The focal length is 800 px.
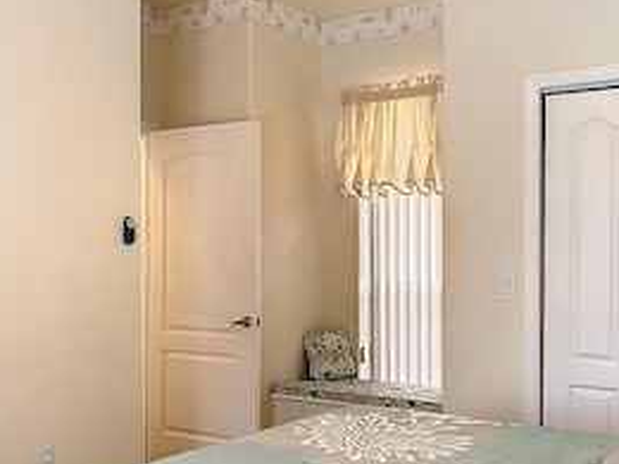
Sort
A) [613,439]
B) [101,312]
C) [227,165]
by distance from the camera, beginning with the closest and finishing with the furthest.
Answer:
1. [613,439]
2. [101,312]
3. [227,165]

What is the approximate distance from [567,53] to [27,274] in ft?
7.80

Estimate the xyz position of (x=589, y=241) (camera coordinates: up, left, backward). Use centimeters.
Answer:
(-5, -116, -338)

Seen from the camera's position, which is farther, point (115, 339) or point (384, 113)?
point (384, 113)

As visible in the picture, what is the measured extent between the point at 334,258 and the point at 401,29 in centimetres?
136

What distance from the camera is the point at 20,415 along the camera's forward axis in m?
3.01

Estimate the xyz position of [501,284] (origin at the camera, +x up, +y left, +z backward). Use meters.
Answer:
(-0.24, -0.83, -3.54)

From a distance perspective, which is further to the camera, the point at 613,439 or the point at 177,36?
the point at 177,36

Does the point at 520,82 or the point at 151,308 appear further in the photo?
the point at 151,308

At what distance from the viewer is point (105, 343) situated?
3.39m

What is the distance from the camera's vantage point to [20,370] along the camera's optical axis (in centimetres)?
301

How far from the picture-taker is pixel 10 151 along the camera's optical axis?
3.03 meters

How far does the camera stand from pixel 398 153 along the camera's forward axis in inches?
179

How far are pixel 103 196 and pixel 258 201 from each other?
3.11ft

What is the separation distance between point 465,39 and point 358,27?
126 cm

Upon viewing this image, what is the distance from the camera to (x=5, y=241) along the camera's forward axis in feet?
9.79

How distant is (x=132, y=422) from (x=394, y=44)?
259cm

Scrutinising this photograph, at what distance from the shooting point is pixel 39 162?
3139 millimetres

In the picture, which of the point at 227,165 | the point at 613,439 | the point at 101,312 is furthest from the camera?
the point at 227,165

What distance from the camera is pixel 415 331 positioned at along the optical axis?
453 cm

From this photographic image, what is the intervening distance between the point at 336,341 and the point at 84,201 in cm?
185

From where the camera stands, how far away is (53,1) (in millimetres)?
3229

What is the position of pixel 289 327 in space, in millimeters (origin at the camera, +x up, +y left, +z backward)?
(-542, 117, -4490)
